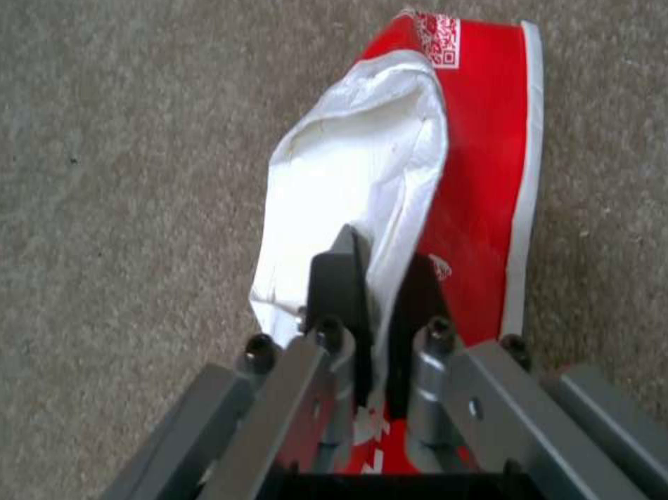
Find the distance between the surface at (466, 149) and the camera. (in cm) Tell me briefly.
Roughly 14.2 centimetres from the viewpoint.
Between the surface at (287, 279) and the surface at (590, 116), what's the distance in cm? Tell me briefly.
Roughly 14.3 centimetres.
depth from camera for the surface at (117, 336)
(in cm) Tell me briefly.
About 15.9 centimetres.
Camera distance of the surface at (209, 43) in cm? Answer in a sentence.
It's about 18.9 centimetres away.
What's the z-distance of the surface at (287, 279) from the camera in cm? Tell me briefly.
Estimated at 13.2 centimetres.
